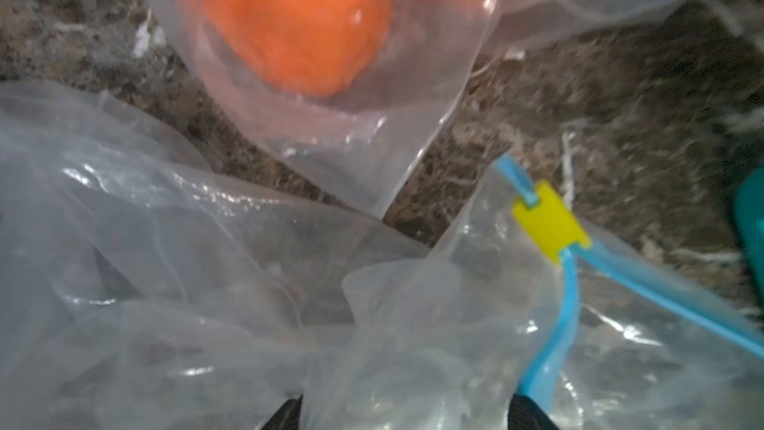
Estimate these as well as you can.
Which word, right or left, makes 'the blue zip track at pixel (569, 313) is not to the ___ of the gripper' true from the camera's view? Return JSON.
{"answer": "left"}
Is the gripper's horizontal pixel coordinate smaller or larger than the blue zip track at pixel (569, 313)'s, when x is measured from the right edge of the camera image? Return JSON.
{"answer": "larger"}
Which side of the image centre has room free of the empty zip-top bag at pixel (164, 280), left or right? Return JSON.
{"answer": "right"}
